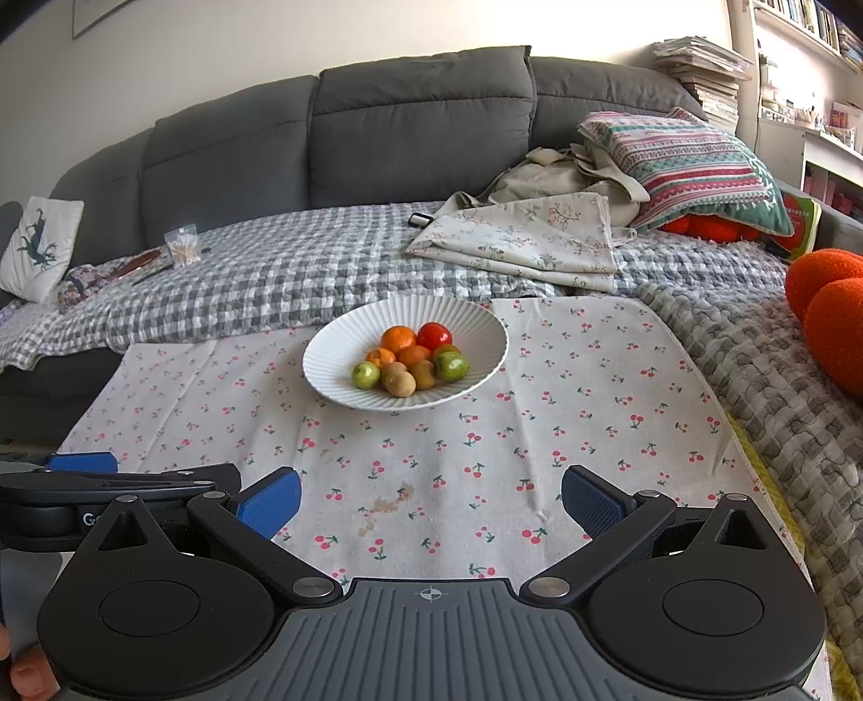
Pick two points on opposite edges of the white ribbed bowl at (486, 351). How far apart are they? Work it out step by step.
True size ≈ 21.6 cm
Opposite edges: (302, 360), (508, 348)
Apparent size = sqrt((508 - 302)^2 + (360 - 348)^2) = 206 px
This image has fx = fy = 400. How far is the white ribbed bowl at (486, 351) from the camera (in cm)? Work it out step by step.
Depth = focal length * true size / apparent size = 400 * 21.6 / 206 = 41.9 cm
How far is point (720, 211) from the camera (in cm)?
54.8
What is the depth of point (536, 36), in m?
0.896
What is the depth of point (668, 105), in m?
0.802
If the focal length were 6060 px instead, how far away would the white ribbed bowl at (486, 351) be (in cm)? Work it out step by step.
Depth = focal length * true size / apparent size = 6060 * 21.6 / 206 = 635.4 cm
